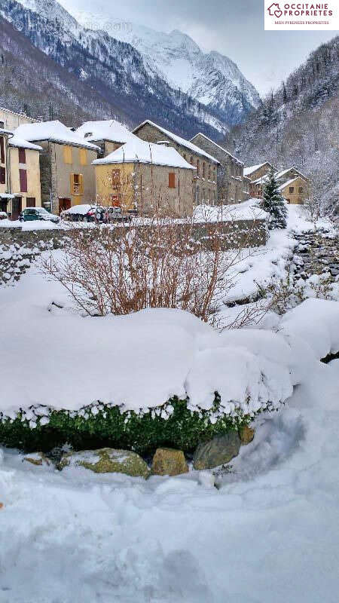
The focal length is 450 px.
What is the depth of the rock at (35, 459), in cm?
475.8
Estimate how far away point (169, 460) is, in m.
4.758
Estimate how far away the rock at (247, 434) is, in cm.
531.2
